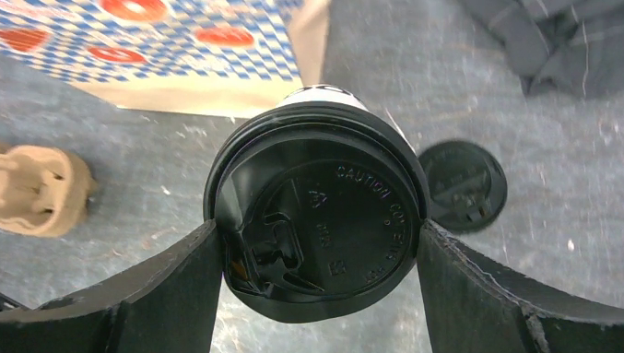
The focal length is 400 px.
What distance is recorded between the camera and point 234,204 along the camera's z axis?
0.447 ft

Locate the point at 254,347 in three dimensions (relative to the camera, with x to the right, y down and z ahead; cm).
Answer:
(-6.7, 20.1, 46.7)

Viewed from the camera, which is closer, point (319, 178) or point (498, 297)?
point (498, 297)

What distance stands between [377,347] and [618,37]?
1.434 feet

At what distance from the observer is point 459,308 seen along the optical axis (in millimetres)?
99

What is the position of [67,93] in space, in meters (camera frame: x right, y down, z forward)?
(-0.358, -0.121, 0.595)

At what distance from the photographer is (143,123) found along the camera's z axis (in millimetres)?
561

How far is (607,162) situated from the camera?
1.452 ft

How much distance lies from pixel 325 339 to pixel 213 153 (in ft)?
0.899

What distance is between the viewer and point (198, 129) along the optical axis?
0.544 m

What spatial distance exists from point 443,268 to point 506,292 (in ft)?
0.108

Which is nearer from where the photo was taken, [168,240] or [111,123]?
[168,240]

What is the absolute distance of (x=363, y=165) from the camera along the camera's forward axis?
133 millimetres

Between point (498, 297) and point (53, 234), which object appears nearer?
point (498, 297)

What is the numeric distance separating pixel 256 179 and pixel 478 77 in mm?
441

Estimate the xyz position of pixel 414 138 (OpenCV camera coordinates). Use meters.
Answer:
(0.127, -0.046, 0.489)

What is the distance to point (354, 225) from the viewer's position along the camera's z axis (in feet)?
0.465

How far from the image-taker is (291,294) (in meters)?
0.151

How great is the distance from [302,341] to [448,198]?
24.2 cm

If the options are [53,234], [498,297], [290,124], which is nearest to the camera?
[498,297]

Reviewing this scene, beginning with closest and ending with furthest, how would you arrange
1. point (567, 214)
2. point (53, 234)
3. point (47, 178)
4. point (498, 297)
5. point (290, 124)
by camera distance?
point (498, 297), point (290, 124), point (567, 214), point (53, 234), point (47, 178)

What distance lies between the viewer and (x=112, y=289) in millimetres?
84

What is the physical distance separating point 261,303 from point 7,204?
19.53 inches
